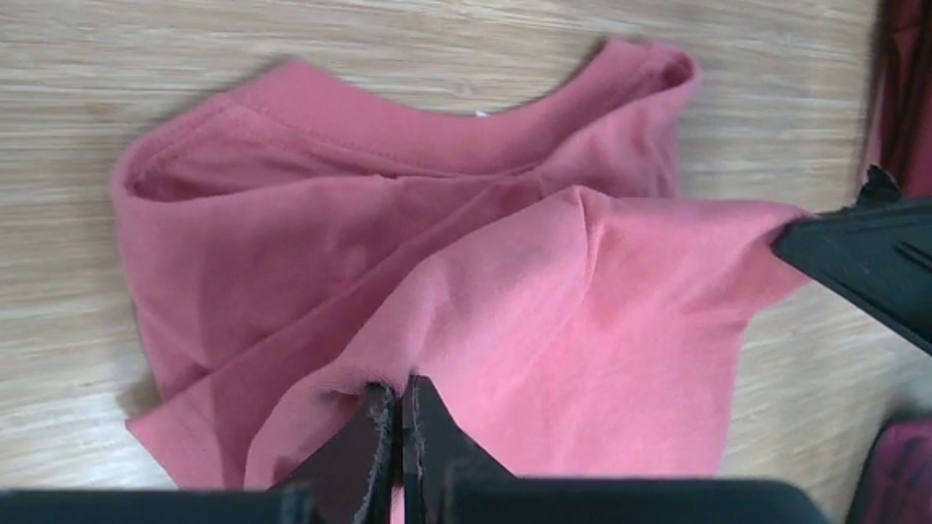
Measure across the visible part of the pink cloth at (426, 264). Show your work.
Physical size ≈ 22.7 cm
Edges: (127, 273), (771, 254)
Size in pixels = √((771 - 127)² + (273 - 254)²) = 644 px
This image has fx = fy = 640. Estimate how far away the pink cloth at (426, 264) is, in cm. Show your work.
Distance from the camera = focal length × physical size / size in pixels = 640 × 22.7 / 644 = 22.6 cm
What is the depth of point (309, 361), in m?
0.217
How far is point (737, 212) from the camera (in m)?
0.231
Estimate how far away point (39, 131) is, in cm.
18.0
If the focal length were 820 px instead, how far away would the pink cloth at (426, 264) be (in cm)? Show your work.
Distance from the camera = focal length × physical size / size in pixels = 820 × 22.7 / 644 = 28.9 cm
